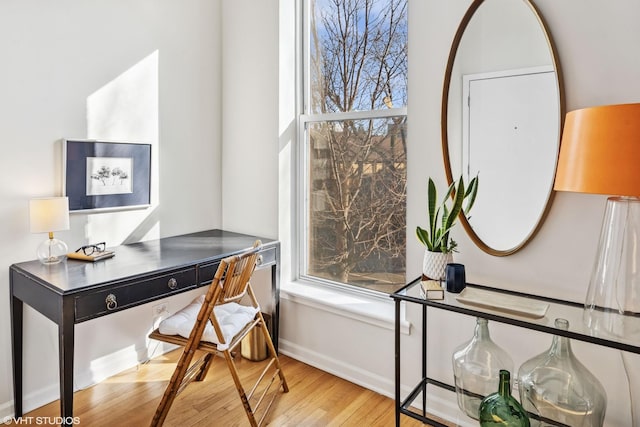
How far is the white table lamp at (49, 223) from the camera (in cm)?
202.7
